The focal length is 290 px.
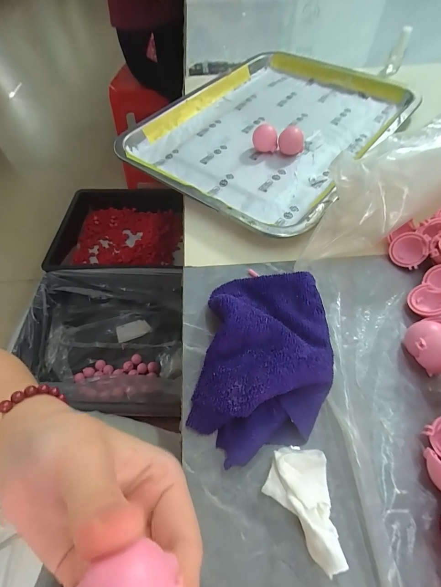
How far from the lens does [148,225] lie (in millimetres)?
1149

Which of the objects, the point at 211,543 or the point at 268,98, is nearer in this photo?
the point at 211,543

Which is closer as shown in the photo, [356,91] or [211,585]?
[211,585]

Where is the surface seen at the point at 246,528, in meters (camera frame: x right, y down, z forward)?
(0.015, 0.134, 0.168)

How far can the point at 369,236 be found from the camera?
0.253 m

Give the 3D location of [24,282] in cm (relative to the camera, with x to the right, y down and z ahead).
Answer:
(-77.4, -4.2, 116.5)

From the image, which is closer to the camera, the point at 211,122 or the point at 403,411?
the point at 403,411

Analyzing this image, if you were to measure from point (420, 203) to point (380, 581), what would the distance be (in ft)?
0.835

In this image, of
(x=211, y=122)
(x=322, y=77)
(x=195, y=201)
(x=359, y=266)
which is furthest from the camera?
(x=322, y=77)

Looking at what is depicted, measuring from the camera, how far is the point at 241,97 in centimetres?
43.4

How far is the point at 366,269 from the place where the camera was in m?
0.266

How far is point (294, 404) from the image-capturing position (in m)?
0.192

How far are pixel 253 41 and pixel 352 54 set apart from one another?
0.389 meters

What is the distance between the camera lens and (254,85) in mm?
463

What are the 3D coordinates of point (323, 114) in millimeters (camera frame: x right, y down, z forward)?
(142, -248, 407)

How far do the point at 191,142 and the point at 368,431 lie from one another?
0.363 meters

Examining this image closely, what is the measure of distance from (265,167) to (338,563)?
13.66 inches

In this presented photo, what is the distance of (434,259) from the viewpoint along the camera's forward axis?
0.812 ft

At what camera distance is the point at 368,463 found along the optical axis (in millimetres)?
180

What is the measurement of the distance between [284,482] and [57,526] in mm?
118

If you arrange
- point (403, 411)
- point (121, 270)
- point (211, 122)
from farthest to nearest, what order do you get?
point (121, 270), point (211, 122), point (403, 411)

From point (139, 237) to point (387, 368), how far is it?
106.2cm

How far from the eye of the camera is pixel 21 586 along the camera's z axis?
0.238 m
